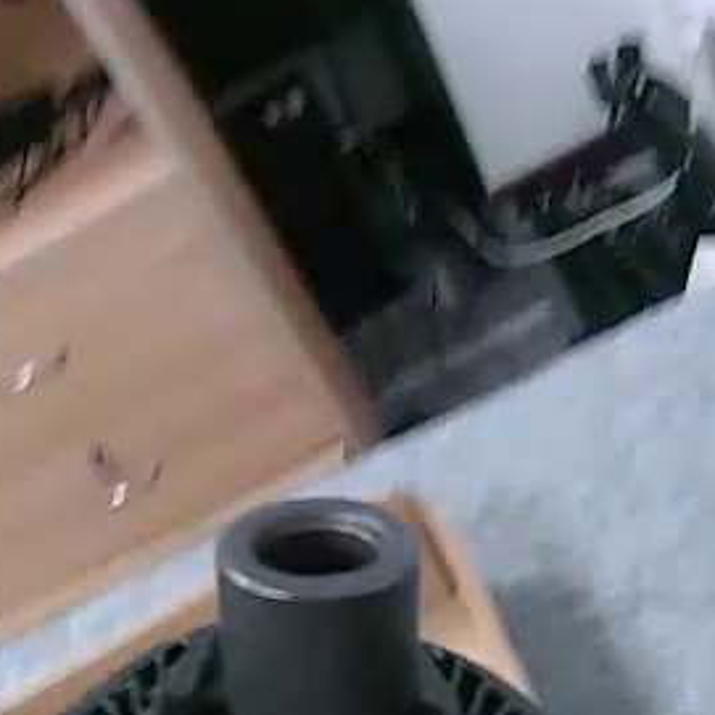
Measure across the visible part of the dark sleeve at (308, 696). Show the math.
True span ≈ 1.9 cm
Endpoints: (225, 696), (418, 696)
Apparent span = 418 − 225 = 193 px
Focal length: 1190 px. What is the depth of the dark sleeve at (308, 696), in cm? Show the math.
Depth = focal length × true span / apparent span = 1190 × 1.9 / 193 = 11.7 cm
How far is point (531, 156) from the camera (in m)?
1.645
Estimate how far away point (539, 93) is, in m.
1.582
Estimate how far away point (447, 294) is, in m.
1.655
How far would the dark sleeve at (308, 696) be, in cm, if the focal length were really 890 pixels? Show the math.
Depth = focal length × true span / apparent span = 890 × 1.9 / 193 = 8.8 cm
